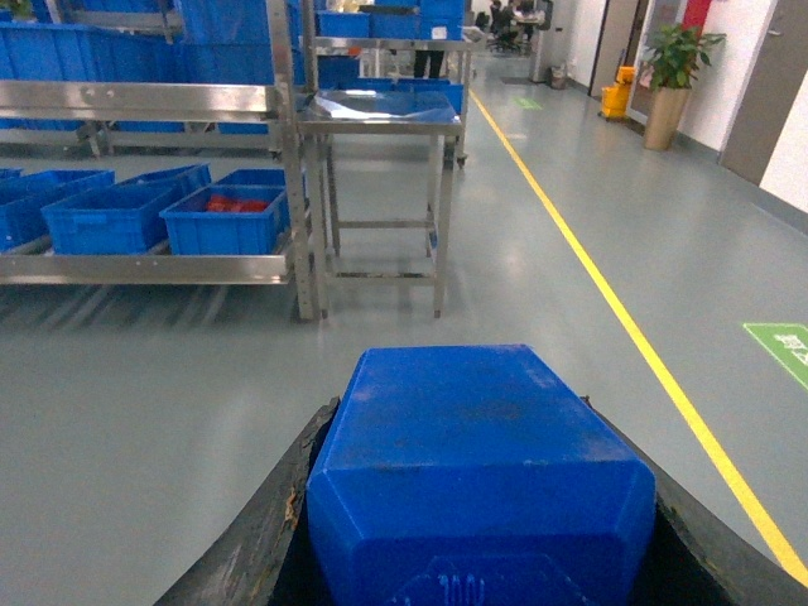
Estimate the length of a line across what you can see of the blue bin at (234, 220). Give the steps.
True size ≈ 37.5 cm
Endpoints: (166, 220), (280, 220)
Apparent size = 280 − 166 = 114 px
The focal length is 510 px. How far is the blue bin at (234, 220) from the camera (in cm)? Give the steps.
Distance from the camera = focal length × true size ÷ apparent size = 510 × 37.5 ÷ 114 = 167.8 cm
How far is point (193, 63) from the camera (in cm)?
186.3
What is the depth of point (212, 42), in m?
1.833
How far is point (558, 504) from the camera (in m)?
0.065
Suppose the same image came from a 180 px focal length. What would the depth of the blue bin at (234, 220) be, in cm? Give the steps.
Distance from the camera = focal length × true size ÷ apparent size = 180 × 37.5 ÷ 114 = 59.2 cm
